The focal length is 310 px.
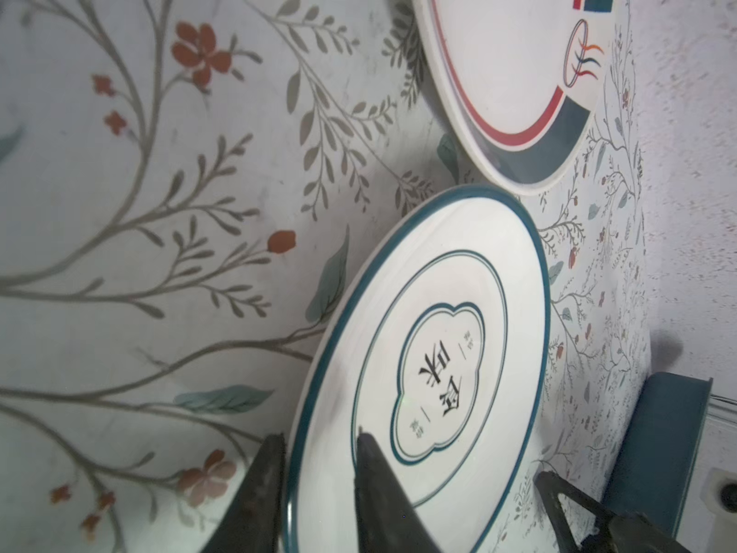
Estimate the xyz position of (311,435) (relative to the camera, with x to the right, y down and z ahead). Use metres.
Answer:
(-0.019, 0.047, 0.095)

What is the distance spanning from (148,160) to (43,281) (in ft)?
0.105

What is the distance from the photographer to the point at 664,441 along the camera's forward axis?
1.868ft

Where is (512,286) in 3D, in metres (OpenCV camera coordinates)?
(0.077, 0.005, 0.183)

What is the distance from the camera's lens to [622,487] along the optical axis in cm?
54.6

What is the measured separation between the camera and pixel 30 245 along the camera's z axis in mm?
51

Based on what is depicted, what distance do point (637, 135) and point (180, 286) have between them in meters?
0.438

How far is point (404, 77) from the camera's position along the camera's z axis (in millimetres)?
116

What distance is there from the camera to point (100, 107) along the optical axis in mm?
56

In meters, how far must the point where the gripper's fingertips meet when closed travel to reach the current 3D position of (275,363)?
0.028

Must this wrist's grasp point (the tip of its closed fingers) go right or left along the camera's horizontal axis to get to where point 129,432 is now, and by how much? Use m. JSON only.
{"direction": "left", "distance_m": 0.042}

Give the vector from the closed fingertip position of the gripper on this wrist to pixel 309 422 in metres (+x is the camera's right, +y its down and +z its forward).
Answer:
(-0.002, -0.008, 0.001)

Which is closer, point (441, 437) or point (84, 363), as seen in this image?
point (84, 363)

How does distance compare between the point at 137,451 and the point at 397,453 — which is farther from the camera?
the point at 397,453

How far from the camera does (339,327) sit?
0.327ft

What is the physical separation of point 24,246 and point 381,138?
10.3 cm

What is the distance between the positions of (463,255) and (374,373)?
0.063m

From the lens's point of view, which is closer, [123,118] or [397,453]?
[123,118]

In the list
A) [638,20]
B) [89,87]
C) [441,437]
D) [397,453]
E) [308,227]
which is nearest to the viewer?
[89,87]

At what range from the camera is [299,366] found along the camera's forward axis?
0.101 m

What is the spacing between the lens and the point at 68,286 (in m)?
0.056

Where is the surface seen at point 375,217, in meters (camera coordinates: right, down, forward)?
(0.002, -0.021, 0.116)

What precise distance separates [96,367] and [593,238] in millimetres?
359

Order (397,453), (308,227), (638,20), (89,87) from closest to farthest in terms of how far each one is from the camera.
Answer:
1. (89,87)
2. (308,227)
3. (397,453)
4. (638,20)

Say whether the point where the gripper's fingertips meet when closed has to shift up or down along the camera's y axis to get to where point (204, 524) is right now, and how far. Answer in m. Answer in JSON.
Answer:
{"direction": "down", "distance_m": 0.019}

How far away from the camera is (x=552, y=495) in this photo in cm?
29.1
